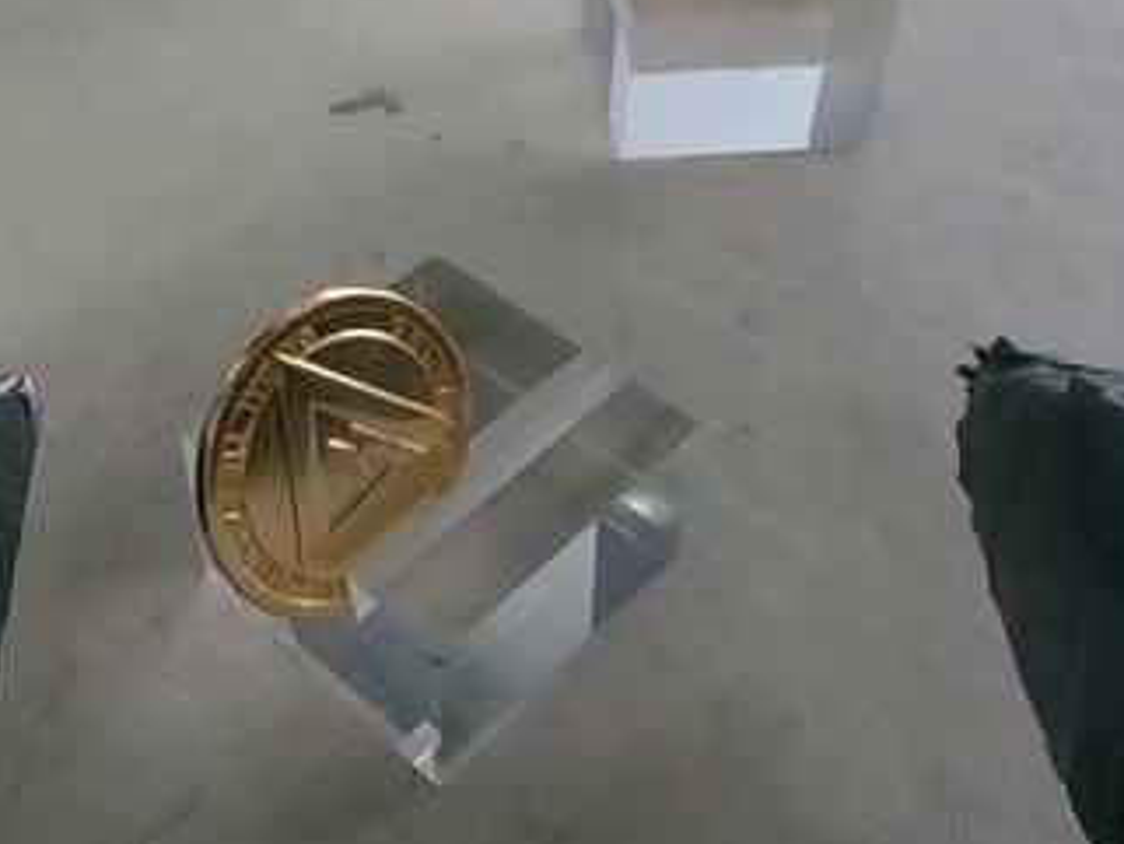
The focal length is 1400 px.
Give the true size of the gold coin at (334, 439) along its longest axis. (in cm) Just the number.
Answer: 3
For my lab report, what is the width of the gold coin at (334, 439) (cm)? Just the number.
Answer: 2
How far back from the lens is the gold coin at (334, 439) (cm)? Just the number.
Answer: 11
